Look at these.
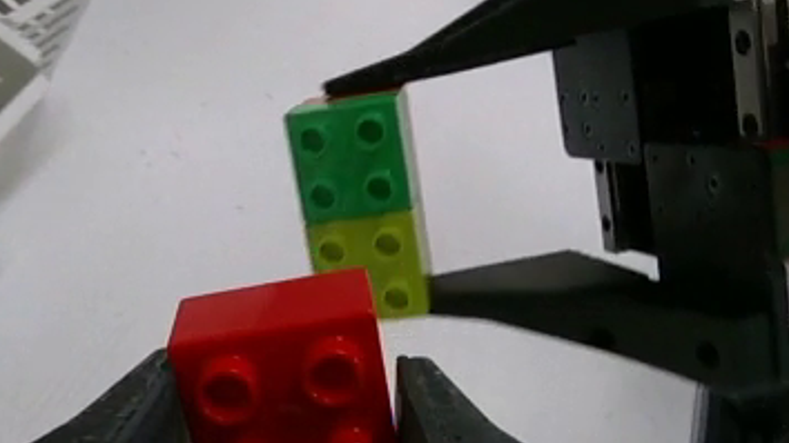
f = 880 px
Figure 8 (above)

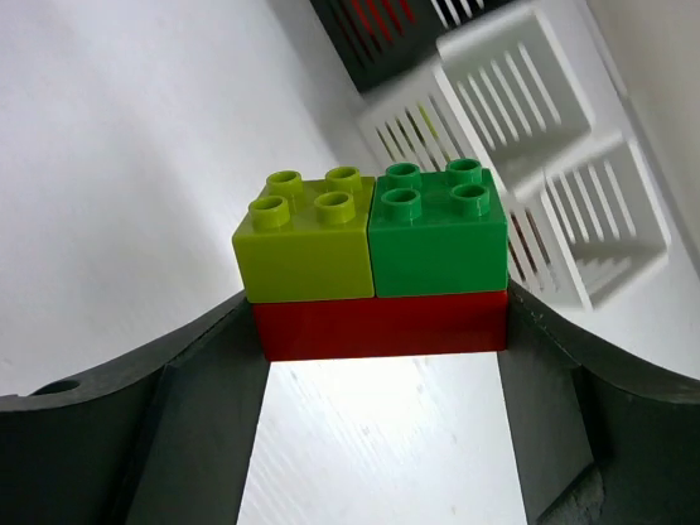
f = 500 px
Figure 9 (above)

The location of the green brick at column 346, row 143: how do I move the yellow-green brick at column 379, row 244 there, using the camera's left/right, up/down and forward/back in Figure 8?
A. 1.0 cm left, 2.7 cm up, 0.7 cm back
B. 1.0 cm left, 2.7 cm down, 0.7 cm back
A

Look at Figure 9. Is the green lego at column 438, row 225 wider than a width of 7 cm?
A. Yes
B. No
B

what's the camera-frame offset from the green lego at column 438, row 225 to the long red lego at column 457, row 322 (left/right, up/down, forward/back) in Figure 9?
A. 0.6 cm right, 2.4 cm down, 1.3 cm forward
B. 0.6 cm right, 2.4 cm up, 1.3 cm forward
A

